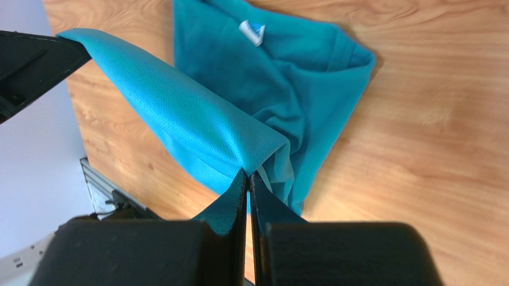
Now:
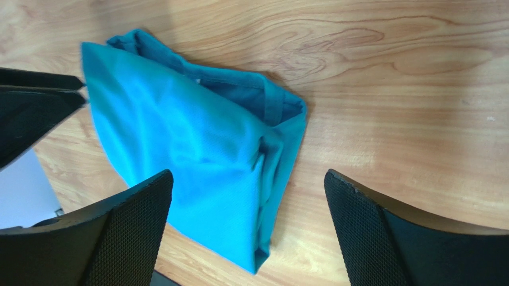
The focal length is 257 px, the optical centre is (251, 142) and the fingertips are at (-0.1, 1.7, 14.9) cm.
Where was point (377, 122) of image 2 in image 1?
[465, 74]
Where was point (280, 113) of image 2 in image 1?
[345, 65]
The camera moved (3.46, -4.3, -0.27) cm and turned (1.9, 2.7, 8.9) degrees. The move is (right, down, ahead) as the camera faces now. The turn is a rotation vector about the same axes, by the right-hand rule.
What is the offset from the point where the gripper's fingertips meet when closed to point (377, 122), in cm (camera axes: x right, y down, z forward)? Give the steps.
Same point in image 1: (465, 74)
Lens distortion: small
Without the rotation = (465, 74) rotated by (-1.9, -2.7, -8.9) degrees = (432, 55)
Parallax in y = 55 - 122 = -67 px
Pixels from centre = 55 - 142 = -87 px
Depth = (focal length * move down - pixels from centre * move ahead) / parallax = (257 * (-4.3) - (-87) * (-0.27)) / (-67) = (-1105.1 - 23.49) / (-67) = -1128.59 / (-67) = 16.8 cm
Right of the camera = (x - centre x) * depth / focal length = (377 - 251) * 16.8 / 257 = 8.2 cm
Down from the camera = (y - centre y) * depth / focal length = (122 - 142) * 16.8 / 257 = -1.3 cm
Offset = (right, down, depth) - fingertips = (8.2, -1.3, 16.8) - (-0.1, 1.7, 14.9) = (8.3, -3.0, 1.9) cm
Between the fingers? no
